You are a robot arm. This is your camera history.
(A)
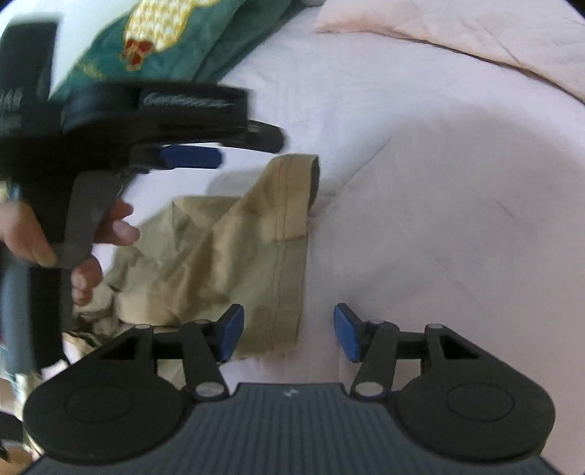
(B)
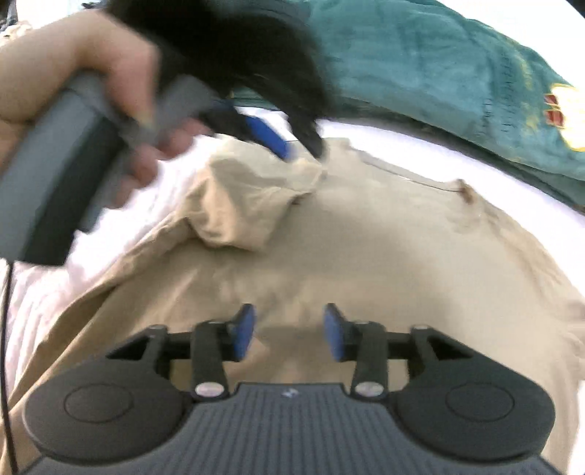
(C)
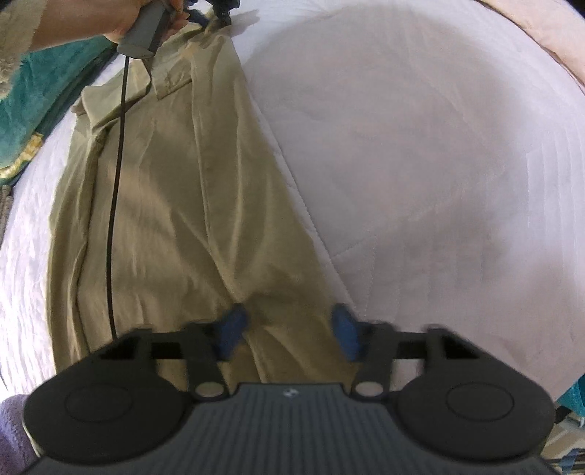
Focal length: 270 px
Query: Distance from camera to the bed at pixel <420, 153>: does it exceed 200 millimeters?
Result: no
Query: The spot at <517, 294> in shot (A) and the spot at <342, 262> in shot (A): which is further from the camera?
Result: the spot at <342, 262> in shot (A)
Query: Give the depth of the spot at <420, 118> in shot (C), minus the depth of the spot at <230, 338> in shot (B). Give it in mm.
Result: 59 millimeters
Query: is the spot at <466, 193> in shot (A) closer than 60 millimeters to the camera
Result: no
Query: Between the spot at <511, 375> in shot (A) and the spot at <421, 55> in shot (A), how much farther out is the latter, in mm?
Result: approx. 161 millimeters
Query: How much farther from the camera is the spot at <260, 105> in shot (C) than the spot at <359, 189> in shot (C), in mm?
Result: approx. 45 millimeters
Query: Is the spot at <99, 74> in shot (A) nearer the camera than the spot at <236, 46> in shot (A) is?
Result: yes
